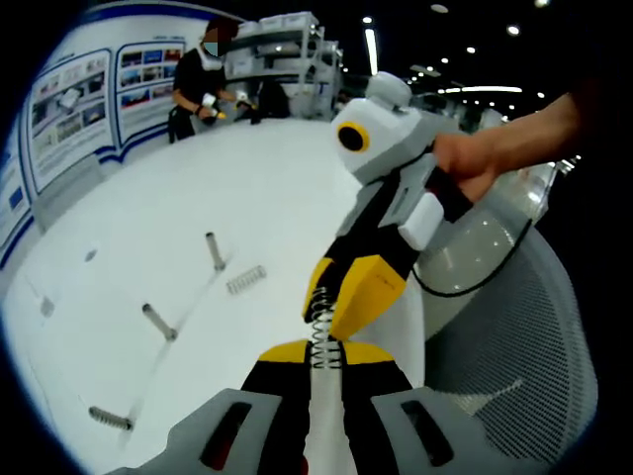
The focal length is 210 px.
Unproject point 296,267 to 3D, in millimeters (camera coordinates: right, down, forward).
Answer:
(-32, 34, 278)

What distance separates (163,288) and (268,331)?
0.527 feet

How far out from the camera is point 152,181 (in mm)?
482

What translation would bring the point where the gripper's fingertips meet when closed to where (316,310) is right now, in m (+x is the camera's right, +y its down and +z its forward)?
(-0.005, -0.015, 0.014)

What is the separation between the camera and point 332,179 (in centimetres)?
51.7

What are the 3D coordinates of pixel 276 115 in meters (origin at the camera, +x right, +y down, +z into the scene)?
(-0.458, -1.336, 1.886)

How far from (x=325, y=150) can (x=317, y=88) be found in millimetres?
2535

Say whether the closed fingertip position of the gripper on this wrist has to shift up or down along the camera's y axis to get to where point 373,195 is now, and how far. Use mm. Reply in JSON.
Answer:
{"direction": "up", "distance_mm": 96}

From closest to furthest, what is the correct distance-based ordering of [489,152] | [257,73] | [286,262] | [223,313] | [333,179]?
[489,152], [223,313], [286,262], [333,179], [257,73]

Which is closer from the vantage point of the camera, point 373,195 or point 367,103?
point 367,103

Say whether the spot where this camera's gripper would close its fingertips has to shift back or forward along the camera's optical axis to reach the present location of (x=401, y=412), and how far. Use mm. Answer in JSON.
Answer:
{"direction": "back", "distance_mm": 70}

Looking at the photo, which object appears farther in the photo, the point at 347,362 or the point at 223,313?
the point at 223,313

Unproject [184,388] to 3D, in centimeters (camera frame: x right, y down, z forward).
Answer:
(-13.3, 14.3, 13.6)

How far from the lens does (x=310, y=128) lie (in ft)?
3.748

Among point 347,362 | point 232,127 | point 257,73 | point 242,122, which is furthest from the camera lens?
point 257,73

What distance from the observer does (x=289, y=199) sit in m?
0.420

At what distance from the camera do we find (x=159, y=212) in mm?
357

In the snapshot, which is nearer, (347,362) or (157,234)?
(347,362)

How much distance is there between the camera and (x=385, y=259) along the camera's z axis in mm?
109

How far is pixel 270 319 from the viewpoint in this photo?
216mm

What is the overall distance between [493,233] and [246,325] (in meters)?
0.330

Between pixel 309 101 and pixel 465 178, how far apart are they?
263.0 cm

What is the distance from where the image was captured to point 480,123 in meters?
3.689

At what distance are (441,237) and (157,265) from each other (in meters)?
0.448

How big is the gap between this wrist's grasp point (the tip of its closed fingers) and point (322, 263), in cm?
5.6

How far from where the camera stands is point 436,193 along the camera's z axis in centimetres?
12.4

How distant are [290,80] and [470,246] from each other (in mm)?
3043
